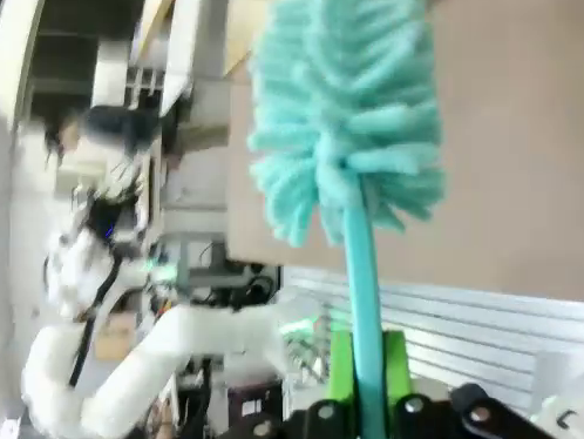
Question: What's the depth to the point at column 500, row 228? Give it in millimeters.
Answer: 441 mm.

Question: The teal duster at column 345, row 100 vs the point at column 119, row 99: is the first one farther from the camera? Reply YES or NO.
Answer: NO.

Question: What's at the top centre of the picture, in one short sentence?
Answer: It's the fluffy teal head of a duster.

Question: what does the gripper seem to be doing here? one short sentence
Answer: It's holding a duster, perhaps to dust or wipe something.

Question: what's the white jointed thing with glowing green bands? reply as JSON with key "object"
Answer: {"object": "robot arm"}

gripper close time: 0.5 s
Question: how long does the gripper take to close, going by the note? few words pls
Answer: 0.5 s

